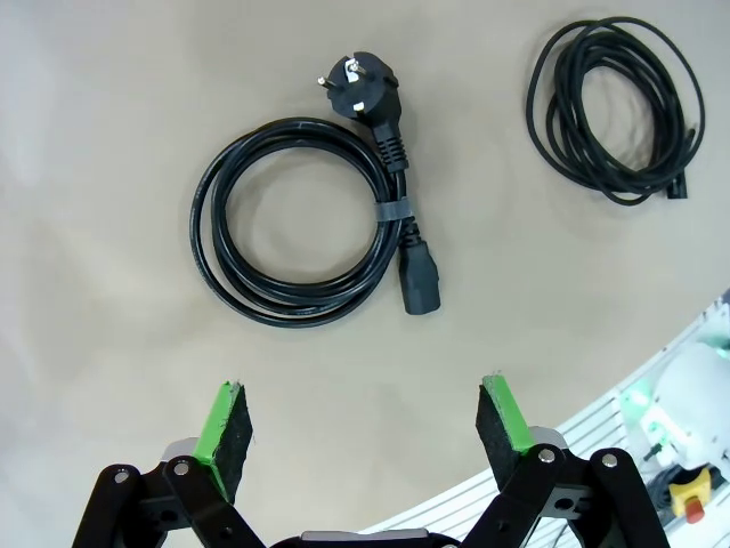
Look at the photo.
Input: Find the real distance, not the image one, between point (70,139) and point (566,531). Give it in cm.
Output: Approximately 83.4 cm.
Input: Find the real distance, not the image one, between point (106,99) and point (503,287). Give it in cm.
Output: Approximately 29.9 cm.
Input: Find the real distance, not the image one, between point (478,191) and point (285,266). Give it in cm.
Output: Approximately 13.2 cm.
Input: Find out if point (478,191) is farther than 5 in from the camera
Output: Yes.
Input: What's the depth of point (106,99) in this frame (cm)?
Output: Roughly 21.9 cm from the viewpoint.
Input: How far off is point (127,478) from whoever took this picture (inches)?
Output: Looks like 3.4 in.
